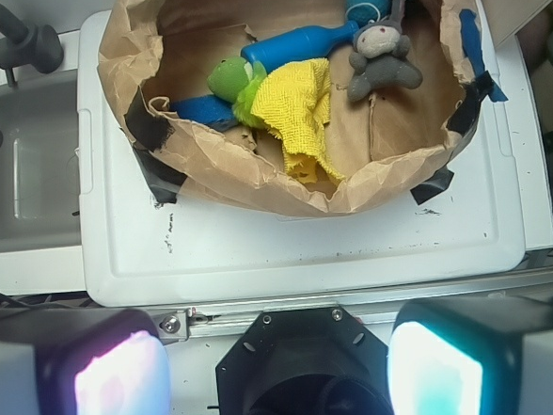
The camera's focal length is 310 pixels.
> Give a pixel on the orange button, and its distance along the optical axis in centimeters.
orange button not visible
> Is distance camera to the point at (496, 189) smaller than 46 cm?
yes
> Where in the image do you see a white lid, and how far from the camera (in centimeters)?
(289, 246), 27.7 cm
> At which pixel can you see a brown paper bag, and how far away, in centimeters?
(224, 163), 15.9 cm
